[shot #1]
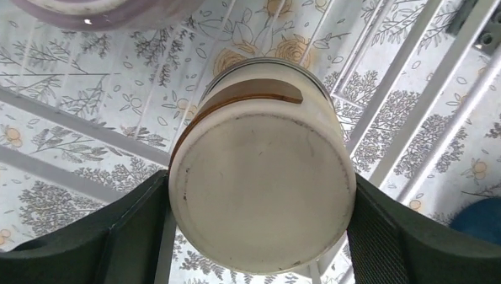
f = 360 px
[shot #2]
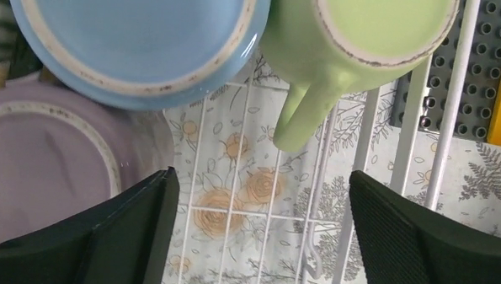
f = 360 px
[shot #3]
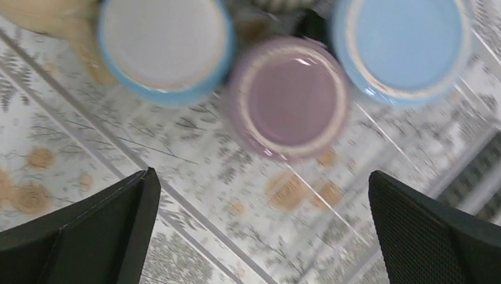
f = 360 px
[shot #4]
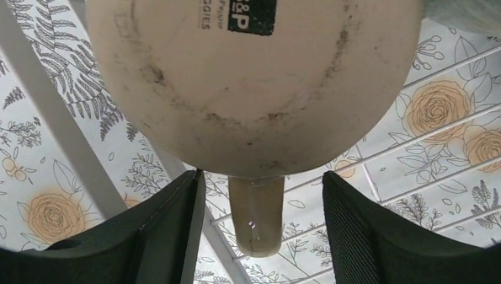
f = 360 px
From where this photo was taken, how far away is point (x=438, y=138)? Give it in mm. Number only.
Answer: 216
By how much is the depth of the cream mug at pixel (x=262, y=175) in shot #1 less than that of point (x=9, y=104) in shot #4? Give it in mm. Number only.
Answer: 122
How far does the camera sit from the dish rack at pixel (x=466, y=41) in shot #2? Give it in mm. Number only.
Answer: 137
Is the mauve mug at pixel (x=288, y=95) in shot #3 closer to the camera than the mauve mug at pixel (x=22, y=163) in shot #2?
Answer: No.
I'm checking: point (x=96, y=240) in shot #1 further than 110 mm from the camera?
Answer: No.
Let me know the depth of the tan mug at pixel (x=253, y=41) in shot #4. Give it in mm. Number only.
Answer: 79
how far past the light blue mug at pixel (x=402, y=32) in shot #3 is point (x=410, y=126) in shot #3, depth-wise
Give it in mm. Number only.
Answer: 144
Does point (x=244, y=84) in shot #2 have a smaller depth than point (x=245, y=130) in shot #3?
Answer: No.
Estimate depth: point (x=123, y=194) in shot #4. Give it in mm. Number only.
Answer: 251
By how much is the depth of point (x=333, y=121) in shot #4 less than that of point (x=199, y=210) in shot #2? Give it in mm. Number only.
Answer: 204
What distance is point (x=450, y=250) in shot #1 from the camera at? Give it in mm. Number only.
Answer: 64
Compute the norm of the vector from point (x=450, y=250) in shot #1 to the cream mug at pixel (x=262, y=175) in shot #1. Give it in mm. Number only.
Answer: 63
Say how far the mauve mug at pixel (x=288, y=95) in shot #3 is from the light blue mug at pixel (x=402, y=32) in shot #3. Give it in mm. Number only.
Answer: 90
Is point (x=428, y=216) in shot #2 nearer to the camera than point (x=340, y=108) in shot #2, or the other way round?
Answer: point (x=428, y=216) in shot #2
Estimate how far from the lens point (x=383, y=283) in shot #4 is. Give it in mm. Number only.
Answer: 68
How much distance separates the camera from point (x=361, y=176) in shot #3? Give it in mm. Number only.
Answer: 380
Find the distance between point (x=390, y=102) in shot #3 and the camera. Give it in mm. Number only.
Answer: 242
